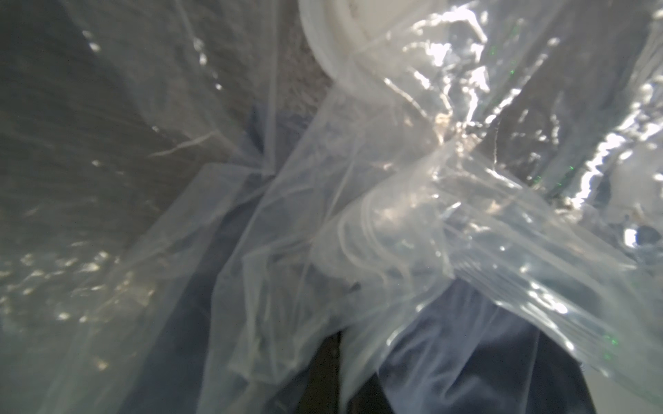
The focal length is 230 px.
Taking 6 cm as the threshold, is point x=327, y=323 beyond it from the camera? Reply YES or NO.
YES
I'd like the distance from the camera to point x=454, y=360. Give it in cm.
13.9 cm
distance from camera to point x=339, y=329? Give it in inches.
3.5 in
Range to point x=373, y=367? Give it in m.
0.068 m
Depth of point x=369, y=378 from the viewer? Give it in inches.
2.5 in
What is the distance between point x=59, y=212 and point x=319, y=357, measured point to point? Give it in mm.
92 mm
